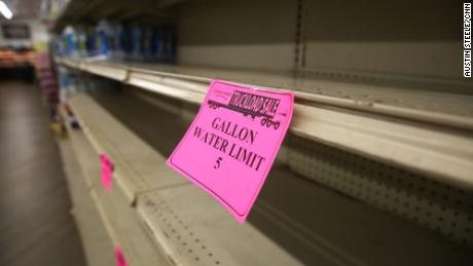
Is the width of the small pink tag near x=233, y=143 above 0.04 m? Yes or no?
=> yes
Guess how far the small pink tag near x=233, y=143 is from the lens. Use metres. Round it.
=> It's 0.39 m away.
